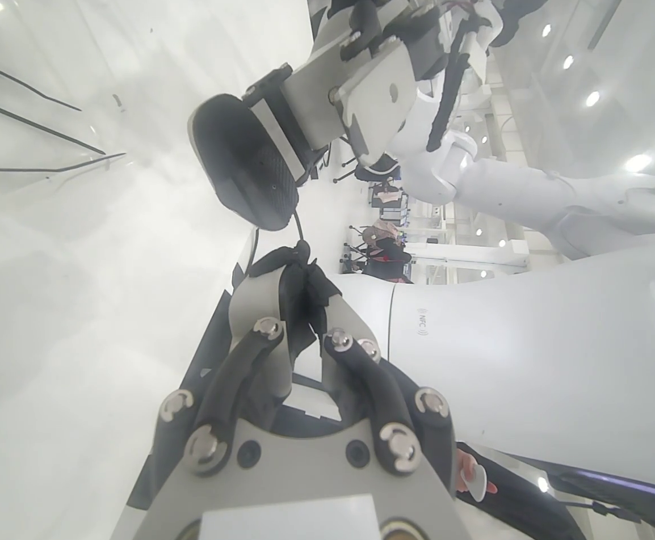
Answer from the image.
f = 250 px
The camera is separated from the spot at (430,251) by 14.8 feet.
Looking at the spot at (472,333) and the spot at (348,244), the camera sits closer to the spot at (472,333).
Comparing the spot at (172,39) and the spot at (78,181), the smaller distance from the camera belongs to the spot at (78,181).
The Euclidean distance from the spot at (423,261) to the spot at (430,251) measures 0.7 feet.
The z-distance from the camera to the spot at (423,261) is 14.9 feet.
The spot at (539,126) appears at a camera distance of 14.9 feet.
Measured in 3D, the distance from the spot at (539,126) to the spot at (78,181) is 20.3 feet.
